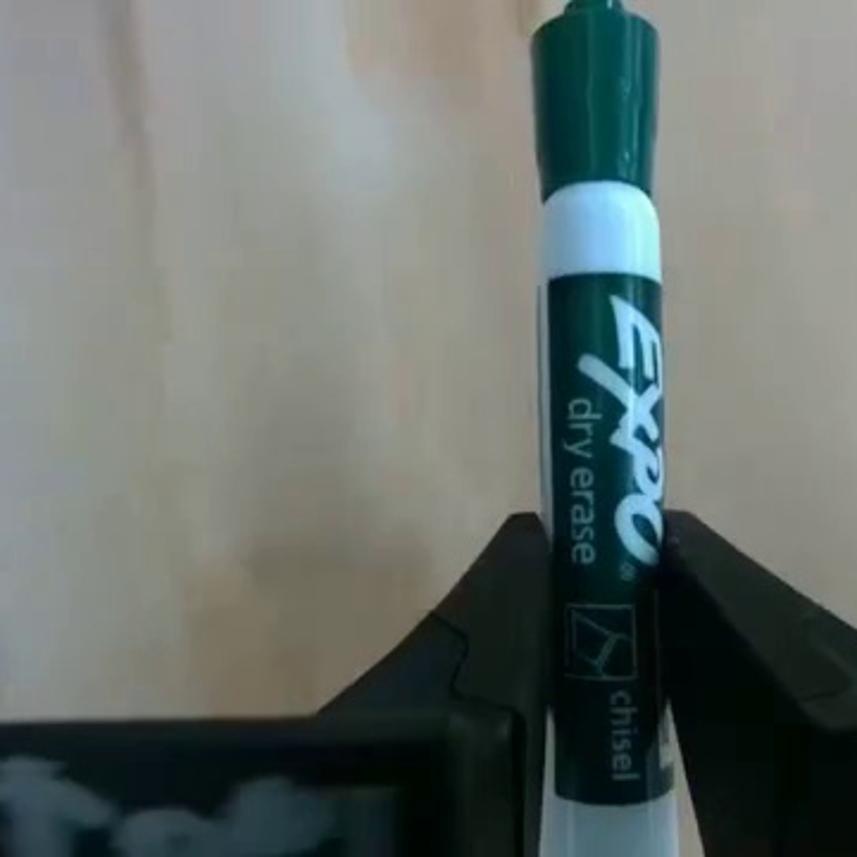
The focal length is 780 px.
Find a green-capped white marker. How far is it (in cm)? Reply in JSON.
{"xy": [601, 358], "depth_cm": 9.2}
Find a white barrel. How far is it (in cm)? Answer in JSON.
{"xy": [603, 234], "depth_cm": 9.4}
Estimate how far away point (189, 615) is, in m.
0.132
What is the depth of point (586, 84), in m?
0.095
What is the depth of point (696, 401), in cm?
14.2
